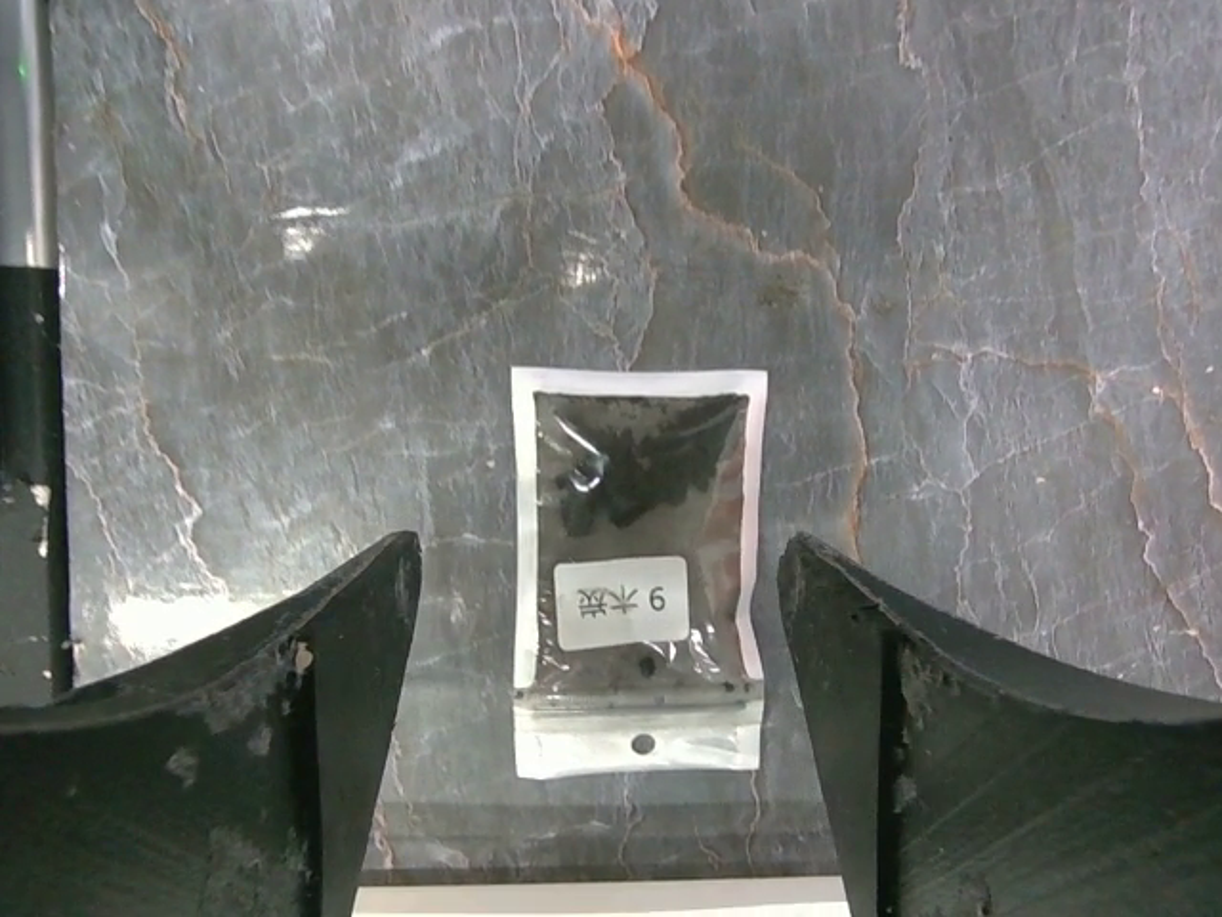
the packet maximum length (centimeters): 9.6
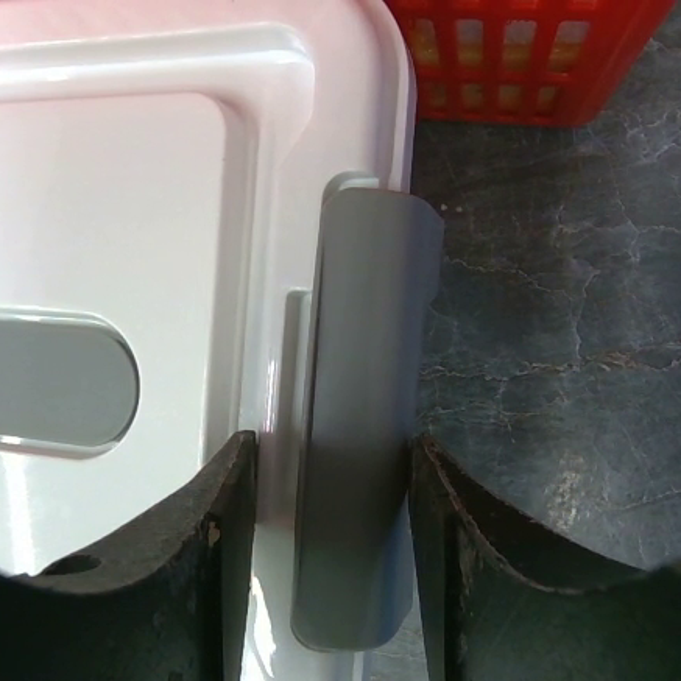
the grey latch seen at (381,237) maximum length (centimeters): 10.2
